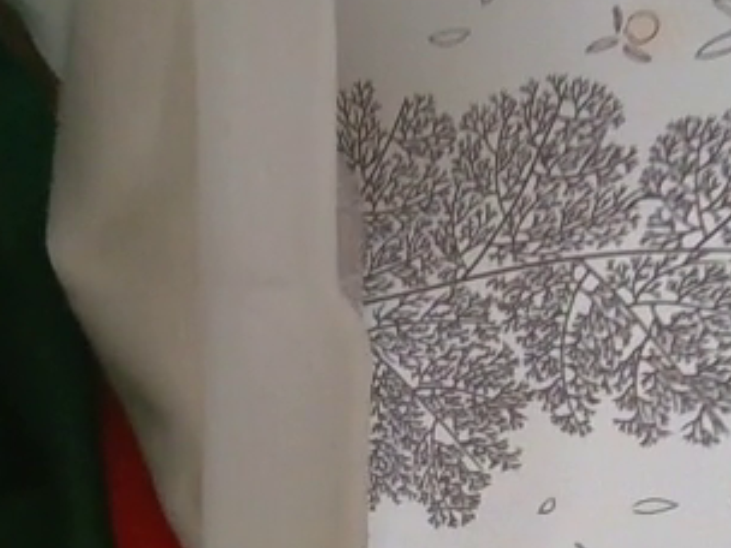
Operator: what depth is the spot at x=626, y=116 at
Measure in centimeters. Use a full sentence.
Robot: The camera sees the spot at x=626, y=116 at a depth of 17.5 centimeters.
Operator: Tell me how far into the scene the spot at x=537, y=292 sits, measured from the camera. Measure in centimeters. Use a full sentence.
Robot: Along the camera's viewing axis, the spot at x=537, y=292 is 18.1 centimeters out.
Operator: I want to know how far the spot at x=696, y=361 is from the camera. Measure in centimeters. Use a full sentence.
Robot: In camera coordinates, the spot at x=696, y=361 has a depth of 17.0 centimeters.
